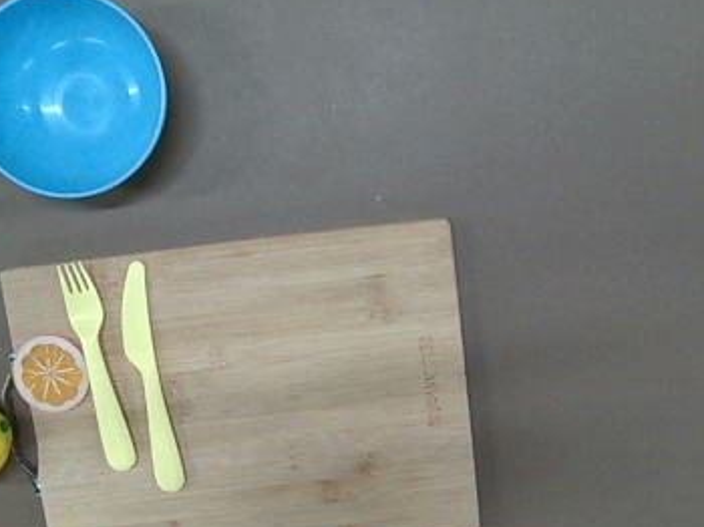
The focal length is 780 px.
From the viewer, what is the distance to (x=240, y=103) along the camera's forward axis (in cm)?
57.0

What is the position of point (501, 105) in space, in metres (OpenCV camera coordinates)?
(0.108, -0.113, 0.566)

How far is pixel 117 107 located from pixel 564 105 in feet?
1.046

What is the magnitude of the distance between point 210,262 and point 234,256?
18 mm

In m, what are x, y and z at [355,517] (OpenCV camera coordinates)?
(0.002, 0.195, 0.586)

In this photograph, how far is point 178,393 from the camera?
577mm

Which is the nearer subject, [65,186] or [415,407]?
[65,186]

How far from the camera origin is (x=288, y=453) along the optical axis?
1.909 ft

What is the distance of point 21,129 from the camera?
1.804ft

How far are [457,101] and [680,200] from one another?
17.9 centimetres

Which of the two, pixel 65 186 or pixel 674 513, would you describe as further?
pixel 674 513

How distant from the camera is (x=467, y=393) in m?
0.578

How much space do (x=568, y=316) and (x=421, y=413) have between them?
13.1cm

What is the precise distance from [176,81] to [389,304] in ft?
0.730

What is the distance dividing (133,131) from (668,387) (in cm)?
43.6

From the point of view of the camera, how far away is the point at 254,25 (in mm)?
564

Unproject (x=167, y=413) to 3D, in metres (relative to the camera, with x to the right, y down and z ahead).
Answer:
(-0.137, 0.112, 0.578)

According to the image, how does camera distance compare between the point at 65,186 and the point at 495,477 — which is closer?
the point at 65,186

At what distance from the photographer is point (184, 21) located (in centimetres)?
56.5

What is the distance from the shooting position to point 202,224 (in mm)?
578

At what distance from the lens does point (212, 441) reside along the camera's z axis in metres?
0.581
